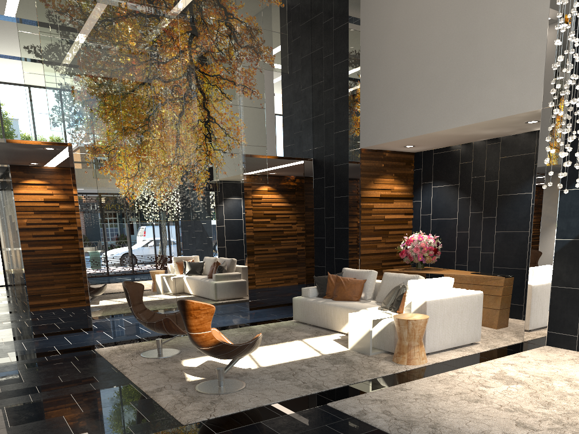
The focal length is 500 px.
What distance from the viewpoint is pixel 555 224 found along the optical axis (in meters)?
5.98

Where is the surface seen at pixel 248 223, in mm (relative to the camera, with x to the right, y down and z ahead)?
(-1016, 164, 12567)

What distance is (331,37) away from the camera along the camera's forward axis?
9608mm

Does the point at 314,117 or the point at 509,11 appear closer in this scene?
the point at 509,11

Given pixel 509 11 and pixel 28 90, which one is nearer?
pixel 509 11

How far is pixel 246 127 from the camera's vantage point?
8247 millimetres

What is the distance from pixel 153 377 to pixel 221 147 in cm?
405

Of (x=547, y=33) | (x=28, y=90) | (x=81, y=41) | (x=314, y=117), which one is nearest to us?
(x=547, y=33)

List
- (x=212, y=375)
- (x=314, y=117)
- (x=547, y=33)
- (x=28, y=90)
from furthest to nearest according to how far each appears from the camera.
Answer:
1. (x=314, y=117)
2. (x=28, y=90)
3. (x=547, y=33)
4. (x=212, y=375)

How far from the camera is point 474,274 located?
754cm

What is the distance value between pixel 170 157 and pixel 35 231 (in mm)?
4223

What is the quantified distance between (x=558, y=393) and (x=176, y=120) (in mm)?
6028

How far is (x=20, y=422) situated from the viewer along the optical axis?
12.6ft

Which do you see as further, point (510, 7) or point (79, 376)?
point (510, 7)

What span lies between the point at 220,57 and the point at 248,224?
514cm

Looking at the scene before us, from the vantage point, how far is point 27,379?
5.05 m

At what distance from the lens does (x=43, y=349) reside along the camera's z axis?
6.45 meters

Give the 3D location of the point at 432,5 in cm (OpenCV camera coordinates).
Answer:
(198, -283, 771)

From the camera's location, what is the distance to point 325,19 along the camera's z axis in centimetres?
975

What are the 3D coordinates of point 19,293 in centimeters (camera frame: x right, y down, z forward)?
(-629, 175, 1146)

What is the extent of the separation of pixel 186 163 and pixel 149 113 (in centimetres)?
80

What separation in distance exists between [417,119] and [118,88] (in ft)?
13.9

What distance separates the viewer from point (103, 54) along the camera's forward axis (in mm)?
7138
